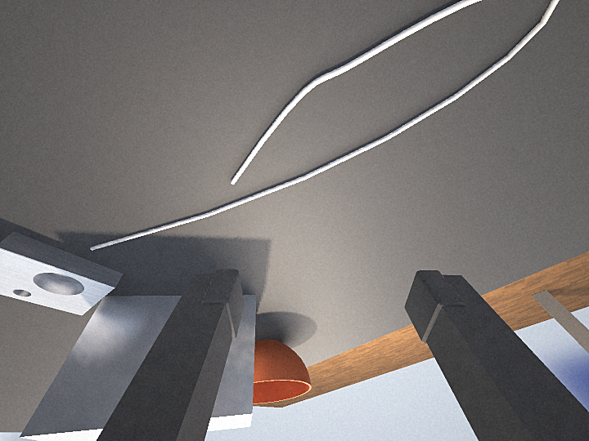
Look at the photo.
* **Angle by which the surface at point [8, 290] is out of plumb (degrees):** 89°
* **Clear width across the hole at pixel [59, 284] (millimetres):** 36 mm
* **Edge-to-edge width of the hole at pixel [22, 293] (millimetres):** 13 mm
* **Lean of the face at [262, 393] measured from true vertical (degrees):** 9°
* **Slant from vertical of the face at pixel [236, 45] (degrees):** 90°
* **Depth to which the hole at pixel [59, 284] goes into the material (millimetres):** 13 mm
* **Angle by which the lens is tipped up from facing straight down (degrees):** 42°
